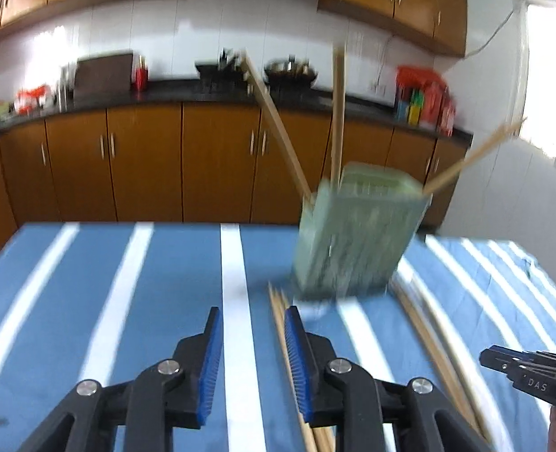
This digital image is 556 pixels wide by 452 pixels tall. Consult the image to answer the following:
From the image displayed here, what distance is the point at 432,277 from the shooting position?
387mm

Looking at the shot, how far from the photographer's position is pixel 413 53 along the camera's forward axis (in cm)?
174.6

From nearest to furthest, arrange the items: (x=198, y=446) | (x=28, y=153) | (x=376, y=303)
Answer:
1. (x=198, y=446)
2. (x=376, y=303)
3. (x=28, y=153)

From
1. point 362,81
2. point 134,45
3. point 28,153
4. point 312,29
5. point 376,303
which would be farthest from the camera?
point 362,81

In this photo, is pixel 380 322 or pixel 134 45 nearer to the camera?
pixel 380 322

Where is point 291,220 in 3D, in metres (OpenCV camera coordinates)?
(0.081, -0.034, 1.629)

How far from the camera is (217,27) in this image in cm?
141.8

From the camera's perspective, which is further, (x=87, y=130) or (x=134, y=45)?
(x=134, y=45)

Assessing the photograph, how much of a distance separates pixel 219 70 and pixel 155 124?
1.451 feet

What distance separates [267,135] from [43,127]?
120.4 centimetres

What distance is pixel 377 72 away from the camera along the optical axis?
5.880 feet

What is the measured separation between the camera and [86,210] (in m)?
1.260

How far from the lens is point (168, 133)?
120.3 centimetres

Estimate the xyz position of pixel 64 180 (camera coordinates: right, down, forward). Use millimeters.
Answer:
(-1139, -277, 1134)

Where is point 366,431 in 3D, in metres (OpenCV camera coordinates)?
(0.022, 0.046, 0.048)

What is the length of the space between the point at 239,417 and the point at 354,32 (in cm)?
222.6

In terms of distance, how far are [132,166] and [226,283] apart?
1.199 metres

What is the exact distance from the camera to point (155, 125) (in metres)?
1.163

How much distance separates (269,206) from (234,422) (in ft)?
4.591

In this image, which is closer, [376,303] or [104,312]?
[104,312]

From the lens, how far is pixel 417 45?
167.5 centimetres

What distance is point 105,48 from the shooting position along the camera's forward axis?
4.165ft

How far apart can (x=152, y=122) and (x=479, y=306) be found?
4.510ft
